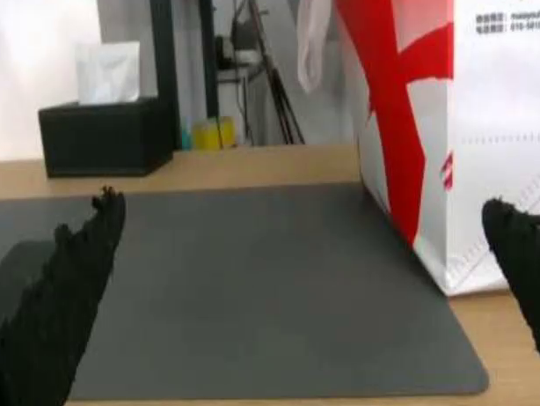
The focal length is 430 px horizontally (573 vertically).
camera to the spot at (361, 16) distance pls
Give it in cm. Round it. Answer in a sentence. I'd estimate 40 cm.
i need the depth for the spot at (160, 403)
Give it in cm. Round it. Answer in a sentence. That's 28 cm.
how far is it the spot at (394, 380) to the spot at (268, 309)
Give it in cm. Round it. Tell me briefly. Around 12 cm, point to point.
